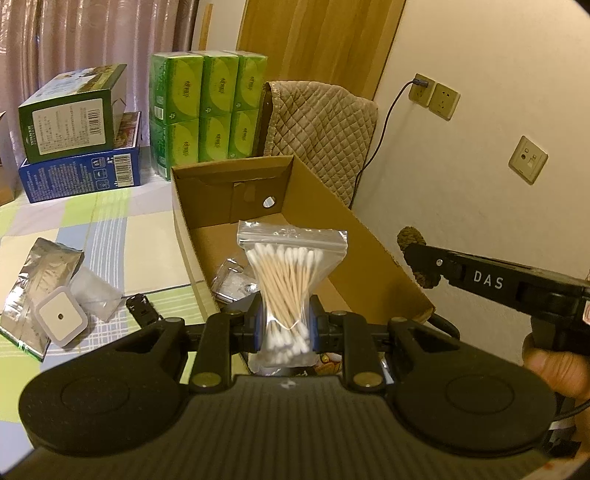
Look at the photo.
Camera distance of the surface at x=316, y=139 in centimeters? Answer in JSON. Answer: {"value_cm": 79.8}
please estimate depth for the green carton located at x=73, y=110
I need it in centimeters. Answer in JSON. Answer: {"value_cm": 34.2}
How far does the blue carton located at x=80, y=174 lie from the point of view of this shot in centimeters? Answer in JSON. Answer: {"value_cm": 42.6}
